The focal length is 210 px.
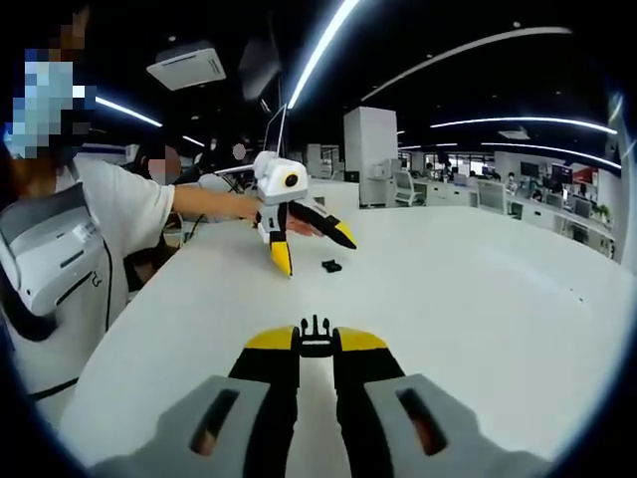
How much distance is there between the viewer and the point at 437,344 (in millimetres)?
146

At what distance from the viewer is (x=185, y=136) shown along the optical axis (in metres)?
4.27

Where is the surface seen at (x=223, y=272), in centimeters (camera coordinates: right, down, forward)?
(-14.8, 5.5, 30.0)

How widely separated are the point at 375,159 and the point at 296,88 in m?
2.48

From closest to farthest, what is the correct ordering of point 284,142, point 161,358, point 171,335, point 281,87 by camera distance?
point 161,358, point 171,335, point 284,142, point 281,87

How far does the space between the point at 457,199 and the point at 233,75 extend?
3.89 meters

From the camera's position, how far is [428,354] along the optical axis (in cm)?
13.7

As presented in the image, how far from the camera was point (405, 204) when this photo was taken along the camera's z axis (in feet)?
10.90

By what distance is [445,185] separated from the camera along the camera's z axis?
252.0 centimetres

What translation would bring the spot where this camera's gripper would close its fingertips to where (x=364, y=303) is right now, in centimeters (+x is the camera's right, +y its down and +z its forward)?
(3.9, 1.7, 9.2)

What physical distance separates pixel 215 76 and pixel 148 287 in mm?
3395

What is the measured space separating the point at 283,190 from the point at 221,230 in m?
0.30

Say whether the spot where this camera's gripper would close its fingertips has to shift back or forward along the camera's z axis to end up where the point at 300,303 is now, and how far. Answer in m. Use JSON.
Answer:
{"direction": "forward", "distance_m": 0.098}

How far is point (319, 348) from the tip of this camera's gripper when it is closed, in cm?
3.2

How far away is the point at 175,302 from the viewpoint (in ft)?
0.70

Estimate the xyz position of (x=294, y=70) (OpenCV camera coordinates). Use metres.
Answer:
(-0.441, -2.985, 2.865)

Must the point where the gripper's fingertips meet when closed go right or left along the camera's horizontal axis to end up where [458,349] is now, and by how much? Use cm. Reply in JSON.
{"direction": "right", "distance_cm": 11.0}

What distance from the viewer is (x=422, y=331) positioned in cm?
16.5

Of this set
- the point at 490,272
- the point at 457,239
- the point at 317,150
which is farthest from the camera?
the point at 317,150

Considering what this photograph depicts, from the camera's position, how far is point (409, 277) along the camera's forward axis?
266mm

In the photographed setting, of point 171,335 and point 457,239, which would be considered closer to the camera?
point 171,335

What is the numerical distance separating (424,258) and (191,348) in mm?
347

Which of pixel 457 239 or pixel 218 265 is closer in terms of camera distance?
pixel 218 265

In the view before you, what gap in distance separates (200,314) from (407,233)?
436 millimetres

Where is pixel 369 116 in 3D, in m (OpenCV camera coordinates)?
(1.255, -2.982, 4.455)

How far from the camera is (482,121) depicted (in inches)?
134.43

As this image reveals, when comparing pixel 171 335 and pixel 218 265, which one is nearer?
pixel 171 335
